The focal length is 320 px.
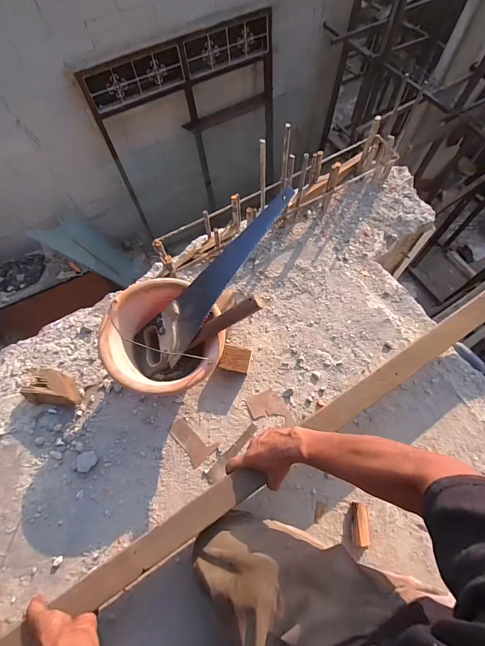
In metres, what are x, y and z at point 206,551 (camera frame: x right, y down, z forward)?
(-0.064, 0.408, 0.562)

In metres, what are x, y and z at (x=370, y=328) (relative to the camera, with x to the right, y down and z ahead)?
(0.337, 0.015, 0.829)

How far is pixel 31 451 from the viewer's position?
29.16 inches

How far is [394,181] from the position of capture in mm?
1050

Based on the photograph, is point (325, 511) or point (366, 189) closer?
point (325, 511)

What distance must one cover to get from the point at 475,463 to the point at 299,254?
0.662 meters

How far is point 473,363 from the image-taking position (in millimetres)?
853

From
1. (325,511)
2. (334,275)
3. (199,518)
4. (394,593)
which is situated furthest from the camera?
(334,275)

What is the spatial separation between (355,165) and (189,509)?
108.1 cm

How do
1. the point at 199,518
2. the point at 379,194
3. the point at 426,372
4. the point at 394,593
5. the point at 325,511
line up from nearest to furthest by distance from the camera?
the point at 394,593, the point at 199,518, the point at 325,511, the point at 426,372, the point at 379,194

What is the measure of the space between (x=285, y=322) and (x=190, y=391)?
0.309 meters

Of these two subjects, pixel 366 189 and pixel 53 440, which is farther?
pixel 366 189

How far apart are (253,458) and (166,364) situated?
28.0cm

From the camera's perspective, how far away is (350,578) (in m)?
0.431

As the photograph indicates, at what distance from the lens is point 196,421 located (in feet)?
2.490

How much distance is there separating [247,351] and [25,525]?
23.96 inches

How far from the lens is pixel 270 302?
2.877 ft

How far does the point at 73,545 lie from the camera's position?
2.192 feet

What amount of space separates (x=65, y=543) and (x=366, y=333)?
84.2cm

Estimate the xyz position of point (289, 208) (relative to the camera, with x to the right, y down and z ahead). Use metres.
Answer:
(0.134, -0.328, 0.905)

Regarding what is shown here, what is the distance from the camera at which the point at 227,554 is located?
0.538 meters

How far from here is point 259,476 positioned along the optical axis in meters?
0.576
